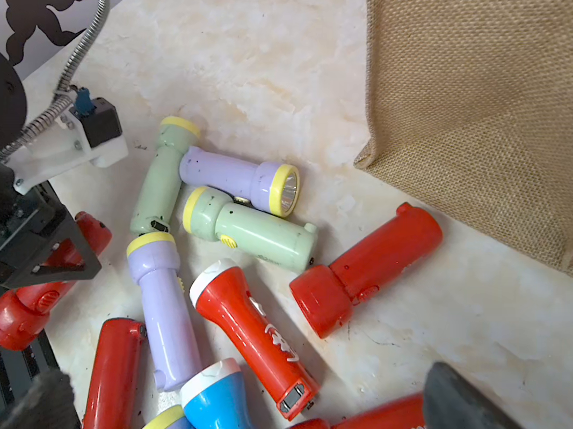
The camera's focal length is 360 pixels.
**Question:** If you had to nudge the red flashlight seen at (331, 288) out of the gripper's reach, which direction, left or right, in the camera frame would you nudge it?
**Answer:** Right.

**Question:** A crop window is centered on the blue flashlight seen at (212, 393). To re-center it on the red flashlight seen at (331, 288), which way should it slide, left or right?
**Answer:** Right.

